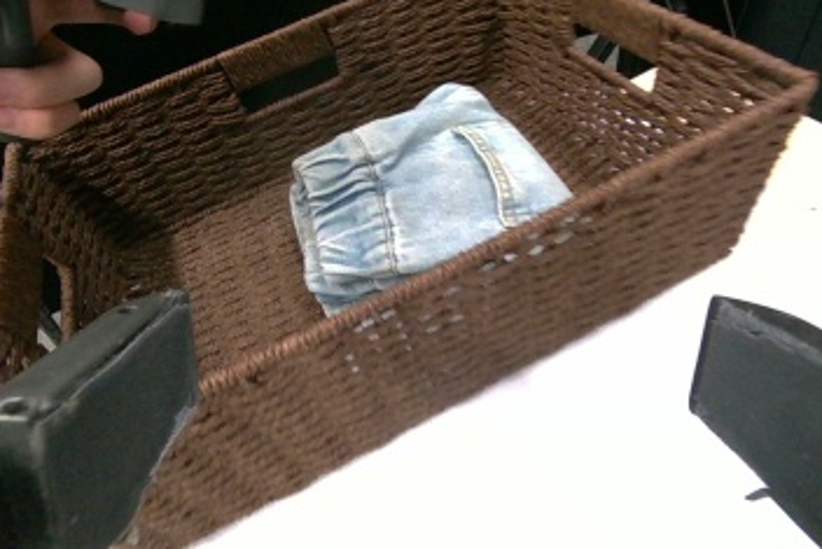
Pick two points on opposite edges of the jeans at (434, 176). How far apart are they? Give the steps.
Actual size ≈ 15.9 cm
Opposite edges: (299, 243), (519, 135)
Apparent size = sqrt((519 - 299)^2 + (243 - 135)^2) = 245 px
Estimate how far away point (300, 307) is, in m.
0.353
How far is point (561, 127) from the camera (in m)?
0.406
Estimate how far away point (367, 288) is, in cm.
29.4
